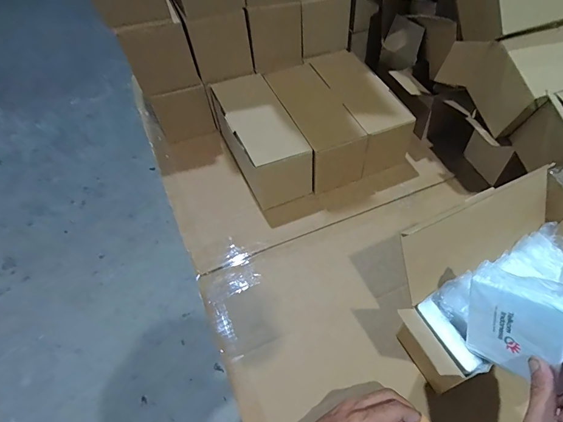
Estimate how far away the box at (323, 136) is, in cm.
60.6
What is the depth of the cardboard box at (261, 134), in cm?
59.3
